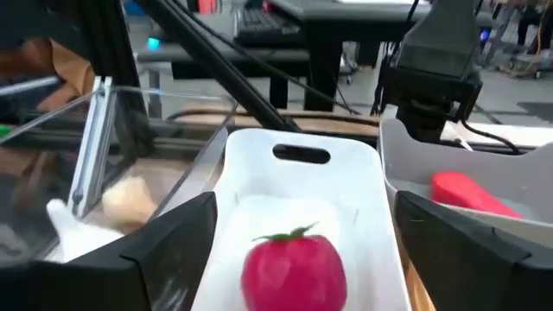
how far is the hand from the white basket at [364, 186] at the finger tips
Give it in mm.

168 mm

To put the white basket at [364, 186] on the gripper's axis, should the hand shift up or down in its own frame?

down

